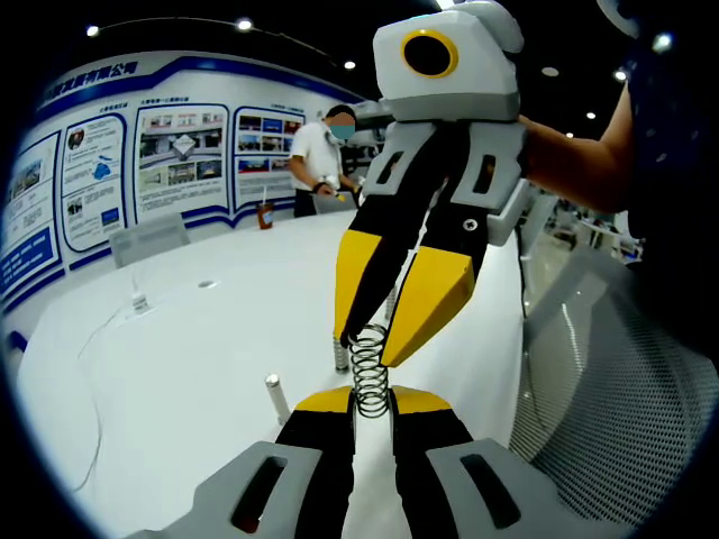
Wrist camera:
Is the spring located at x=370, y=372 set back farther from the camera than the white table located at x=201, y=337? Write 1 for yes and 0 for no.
0
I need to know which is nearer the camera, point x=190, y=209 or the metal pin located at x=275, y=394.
metal pin located at x=275, y=394
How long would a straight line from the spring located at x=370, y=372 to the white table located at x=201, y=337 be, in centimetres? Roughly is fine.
32
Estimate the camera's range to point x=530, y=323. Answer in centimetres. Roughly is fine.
32
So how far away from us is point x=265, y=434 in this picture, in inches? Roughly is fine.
7
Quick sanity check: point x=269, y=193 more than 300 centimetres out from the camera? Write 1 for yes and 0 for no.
0
